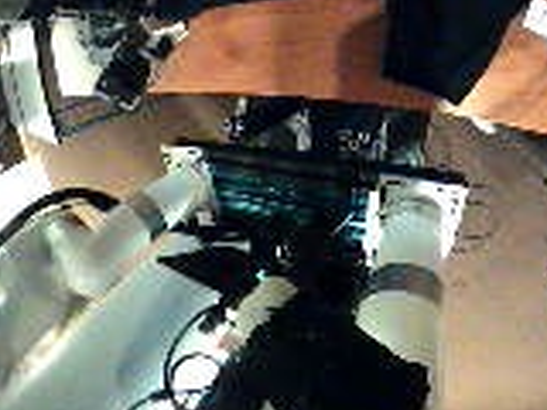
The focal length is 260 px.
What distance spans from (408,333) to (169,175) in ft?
1.646

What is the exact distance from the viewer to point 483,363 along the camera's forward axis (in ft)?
4.714

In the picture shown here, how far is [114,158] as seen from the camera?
2.267m

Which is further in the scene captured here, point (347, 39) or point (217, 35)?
point (217, 35)

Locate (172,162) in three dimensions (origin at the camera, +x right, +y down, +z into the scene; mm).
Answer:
(-228, -91, 565)

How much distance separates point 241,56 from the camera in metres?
0.304

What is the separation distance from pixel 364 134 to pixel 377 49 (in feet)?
0.573

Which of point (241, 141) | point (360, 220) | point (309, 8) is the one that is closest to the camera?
point (309, 8)

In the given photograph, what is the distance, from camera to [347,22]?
0.220 metres

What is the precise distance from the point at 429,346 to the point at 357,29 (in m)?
0.320

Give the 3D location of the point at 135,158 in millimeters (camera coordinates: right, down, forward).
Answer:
(-1170, -355, 2045)

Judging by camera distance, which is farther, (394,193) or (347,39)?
(394,193)

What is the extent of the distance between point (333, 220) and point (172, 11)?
41.9 cm

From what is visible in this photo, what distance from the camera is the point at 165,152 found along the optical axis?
564 millimetres

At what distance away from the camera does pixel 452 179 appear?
310mm

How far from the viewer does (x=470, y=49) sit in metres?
0.166

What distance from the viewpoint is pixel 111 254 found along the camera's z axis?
39.7cm

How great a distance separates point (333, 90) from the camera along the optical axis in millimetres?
271

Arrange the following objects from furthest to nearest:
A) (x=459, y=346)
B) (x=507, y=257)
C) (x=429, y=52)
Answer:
(x=459, y=346) → (x=507, y=257) → (x=429, y=52)

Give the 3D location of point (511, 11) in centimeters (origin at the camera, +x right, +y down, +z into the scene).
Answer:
(20.3, -16.5, 12.3)

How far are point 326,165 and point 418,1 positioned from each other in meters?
0.264

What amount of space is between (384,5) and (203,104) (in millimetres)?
1309

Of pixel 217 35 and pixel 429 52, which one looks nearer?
pixel 429 52
